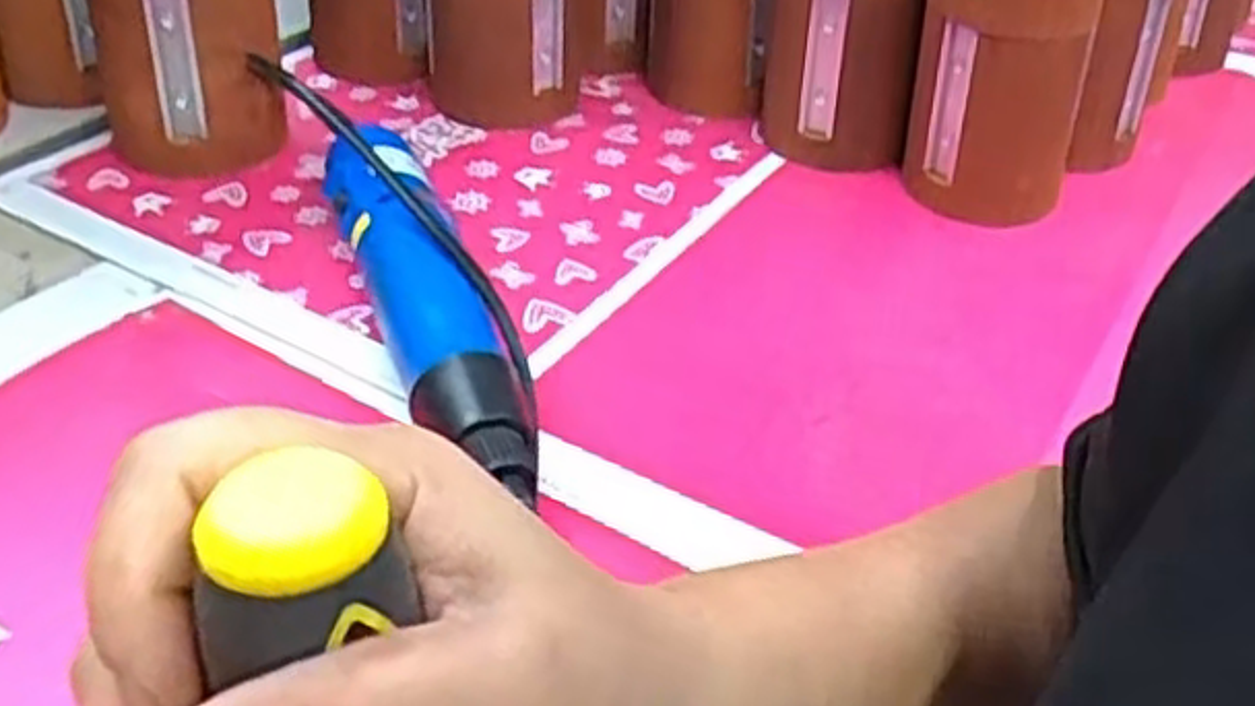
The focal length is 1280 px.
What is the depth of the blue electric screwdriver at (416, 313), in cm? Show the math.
Edge pixels: (366, 124), (514, 495)
Physical size across the view ≈ 15.6 cm
Size in pixels = √((514 − 366)² + (495 − 124)²) = 399 px
Distance from the camera = focal length × physical size ÷ size in pixels = 1280 × 15.6 ÷ 399 = 50.0 cm
